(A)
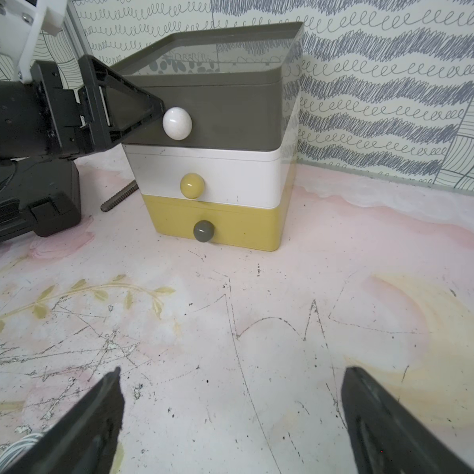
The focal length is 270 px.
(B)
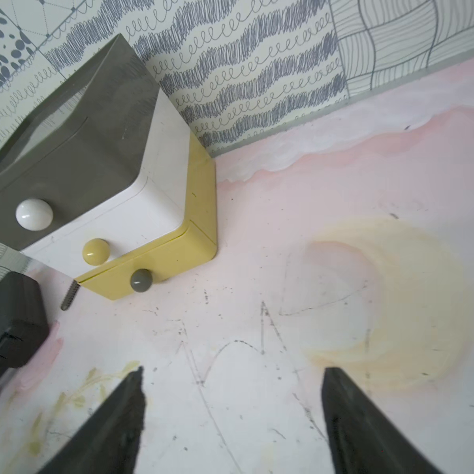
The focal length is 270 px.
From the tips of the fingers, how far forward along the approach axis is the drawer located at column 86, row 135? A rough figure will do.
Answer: Still 0.16m.
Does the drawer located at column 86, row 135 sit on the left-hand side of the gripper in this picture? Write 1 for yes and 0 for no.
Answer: 1
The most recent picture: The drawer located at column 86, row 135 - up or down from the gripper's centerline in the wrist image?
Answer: In the picture, up.
